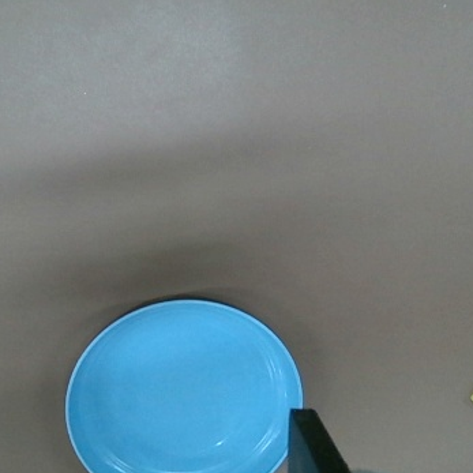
**Question:** What's the remaining forward stroke to the blue plate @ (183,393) (meters)? Reply in plain English.
**Answer:** Projected onto the approach axis, the distance from the fingertips to the blue plate comes to 0.28 m.

**Question:** side-to-side offset of the blue plate from fingertips
I need it in meters. Reply in plain English.
**Answer:** Lining my fingers up with the blue plate takes a sideways move of 0.02 m to the right.

